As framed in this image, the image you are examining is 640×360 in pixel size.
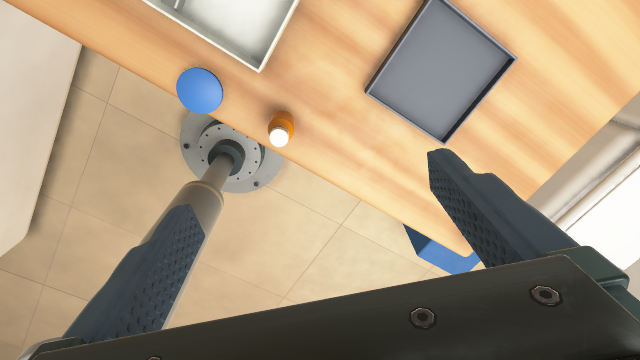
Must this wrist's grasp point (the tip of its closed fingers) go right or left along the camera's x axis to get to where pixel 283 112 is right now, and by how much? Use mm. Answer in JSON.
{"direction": "left", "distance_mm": 38}

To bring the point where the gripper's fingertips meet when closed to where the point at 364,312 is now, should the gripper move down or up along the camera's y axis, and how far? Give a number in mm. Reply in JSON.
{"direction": "down", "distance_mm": 17}

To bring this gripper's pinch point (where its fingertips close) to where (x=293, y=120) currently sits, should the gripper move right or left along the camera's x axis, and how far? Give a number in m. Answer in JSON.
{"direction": "left", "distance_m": 0.026}

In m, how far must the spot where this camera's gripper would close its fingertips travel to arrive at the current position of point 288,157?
0.27

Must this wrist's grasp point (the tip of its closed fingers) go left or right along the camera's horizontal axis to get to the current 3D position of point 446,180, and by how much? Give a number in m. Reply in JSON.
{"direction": "right", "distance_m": 0.053}

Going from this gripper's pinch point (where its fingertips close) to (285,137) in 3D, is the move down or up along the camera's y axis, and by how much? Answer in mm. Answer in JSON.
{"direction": "up", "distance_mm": 52}

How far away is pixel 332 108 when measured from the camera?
0.39 meters

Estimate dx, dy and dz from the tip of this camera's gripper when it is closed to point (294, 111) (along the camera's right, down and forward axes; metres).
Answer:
(-0.026, -0.090, 0.236)

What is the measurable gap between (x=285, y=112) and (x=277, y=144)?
5.5 cm

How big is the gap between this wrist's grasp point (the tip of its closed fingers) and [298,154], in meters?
0.27

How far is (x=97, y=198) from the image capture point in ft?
4.30

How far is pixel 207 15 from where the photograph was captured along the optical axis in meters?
0.34

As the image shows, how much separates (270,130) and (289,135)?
22mm

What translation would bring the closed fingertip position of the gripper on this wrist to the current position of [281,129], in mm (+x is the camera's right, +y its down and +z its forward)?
(-36, -60, 184)

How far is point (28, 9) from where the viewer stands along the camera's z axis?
334 millimetres

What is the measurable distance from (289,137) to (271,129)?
22 millimetres

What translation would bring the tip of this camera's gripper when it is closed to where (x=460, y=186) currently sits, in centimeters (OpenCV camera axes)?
(5.4, -0.5, -3.9)

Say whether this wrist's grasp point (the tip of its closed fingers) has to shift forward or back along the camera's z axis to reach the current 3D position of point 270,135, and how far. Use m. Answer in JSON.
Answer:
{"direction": "forward", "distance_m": 0.186}

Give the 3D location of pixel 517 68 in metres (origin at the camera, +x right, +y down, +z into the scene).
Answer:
(0.228, -0.129, 0.373)

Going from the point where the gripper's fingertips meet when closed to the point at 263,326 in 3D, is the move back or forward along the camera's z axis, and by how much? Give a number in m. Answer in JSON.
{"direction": "back", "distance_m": 0.091}
